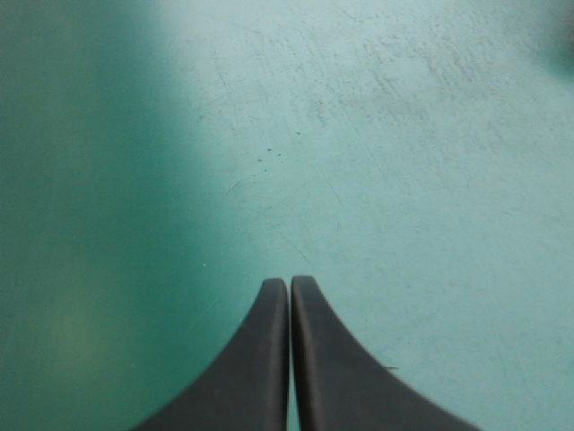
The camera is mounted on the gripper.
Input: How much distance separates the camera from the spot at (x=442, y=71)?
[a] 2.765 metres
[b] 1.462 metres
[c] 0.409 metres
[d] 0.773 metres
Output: c
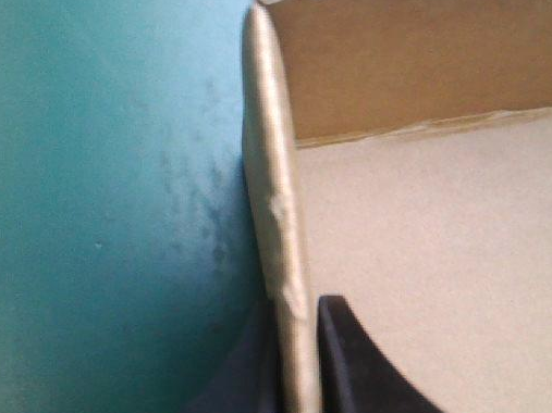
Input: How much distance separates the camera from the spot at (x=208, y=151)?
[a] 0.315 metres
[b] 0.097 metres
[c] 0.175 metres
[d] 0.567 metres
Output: c
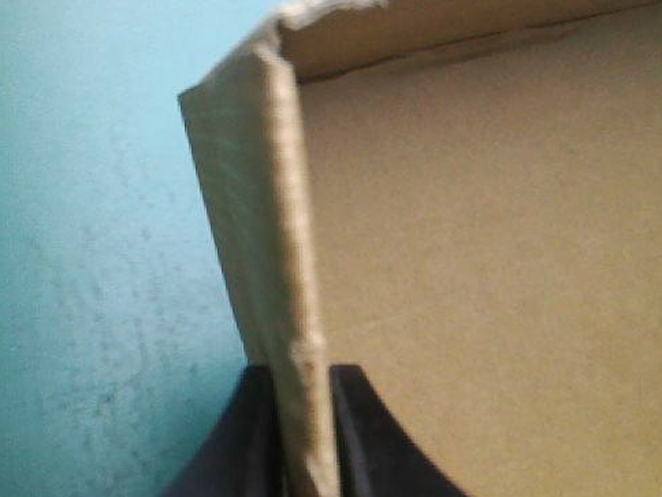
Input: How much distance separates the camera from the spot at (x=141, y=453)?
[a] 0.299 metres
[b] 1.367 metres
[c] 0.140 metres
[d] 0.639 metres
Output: a
